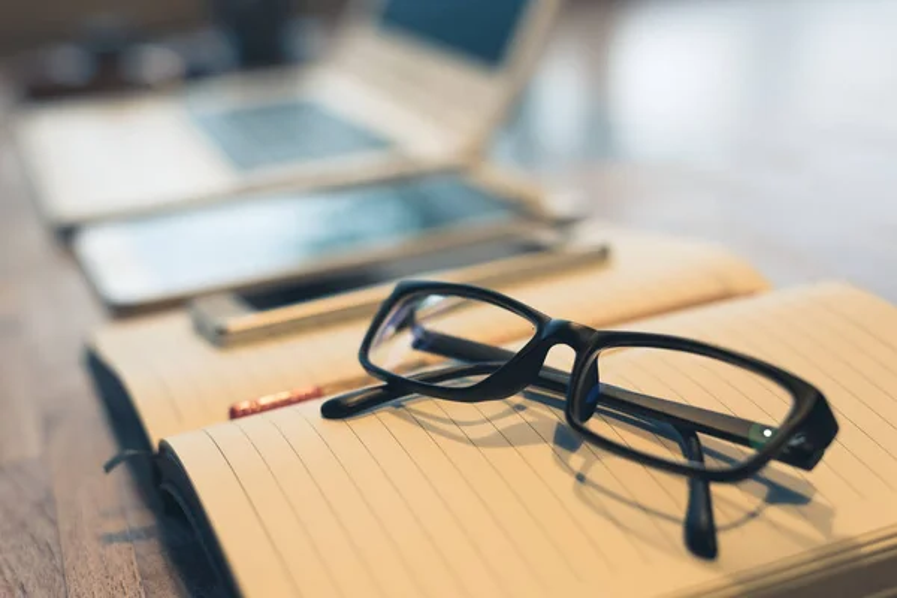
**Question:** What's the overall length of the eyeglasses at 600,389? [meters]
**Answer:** 0.134m

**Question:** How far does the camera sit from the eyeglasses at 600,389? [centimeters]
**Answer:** 46.7cm

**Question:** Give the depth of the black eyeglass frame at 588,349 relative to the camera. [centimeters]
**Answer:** 46.1cm

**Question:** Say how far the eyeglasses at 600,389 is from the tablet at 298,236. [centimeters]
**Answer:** 27.7cm

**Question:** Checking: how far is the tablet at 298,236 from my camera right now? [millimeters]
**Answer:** 718mm

